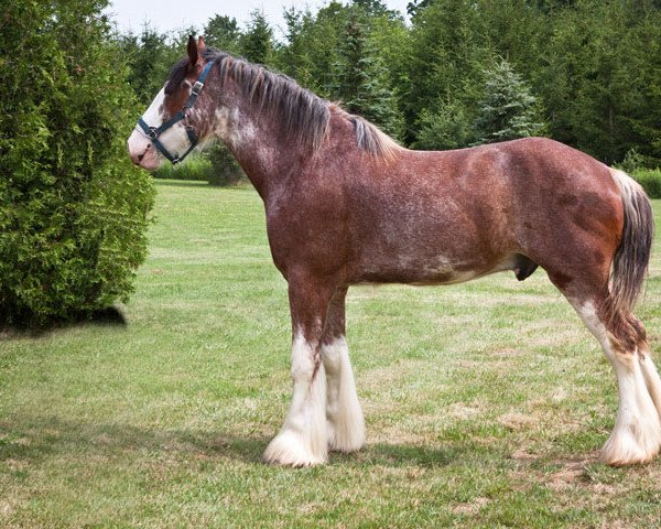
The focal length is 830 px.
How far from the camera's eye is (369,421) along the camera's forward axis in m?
6.30

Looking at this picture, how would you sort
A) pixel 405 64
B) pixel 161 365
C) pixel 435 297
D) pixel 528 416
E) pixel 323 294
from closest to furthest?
pixel 323 294 → pixel 528 416 → pixel 161 365 → pixel 435 297 → pixel 405 64

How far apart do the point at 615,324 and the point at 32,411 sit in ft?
14.9

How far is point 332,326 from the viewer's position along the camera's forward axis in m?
5.57

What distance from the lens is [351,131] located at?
541 centimetres

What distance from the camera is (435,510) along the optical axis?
169 inches

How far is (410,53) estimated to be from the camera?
54406 millimetres

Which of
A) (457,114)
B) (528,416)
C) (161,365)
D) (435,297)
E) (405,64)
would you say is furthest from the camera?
(405,64)

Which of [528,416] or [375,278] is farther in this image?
[528,416]

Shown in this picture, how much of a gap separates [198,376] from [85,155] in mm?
3072

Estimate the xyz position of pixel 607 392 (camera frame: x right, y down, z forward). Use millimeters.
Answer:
(2301, 1066, 6871)

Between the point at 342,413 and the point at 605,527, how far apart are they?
6.50 ft

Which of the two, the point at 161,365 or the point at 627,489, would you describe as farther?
the point at 161,365

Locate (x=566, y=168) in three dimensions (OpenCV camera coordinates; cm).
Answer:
(142, -58, 496)

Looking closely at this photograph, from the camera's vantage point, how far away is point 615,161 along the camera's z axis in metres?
39.0

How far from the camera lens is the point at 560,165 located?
16.3ft

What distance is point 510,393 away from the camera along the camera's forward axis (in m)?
6.97

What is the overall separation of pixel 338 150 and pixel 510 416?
250 centimetres

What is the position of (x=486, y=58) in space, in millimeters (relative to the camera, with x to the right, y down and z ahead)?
(8872, -11694, 47094)

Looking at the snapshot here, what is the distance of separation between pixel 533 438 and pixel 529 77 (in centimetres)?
4417

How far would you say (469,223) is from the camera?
16.5 feet

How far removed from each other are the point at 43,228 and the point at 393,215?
17.2ft

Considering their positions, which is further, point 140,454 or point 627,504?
point 140,454
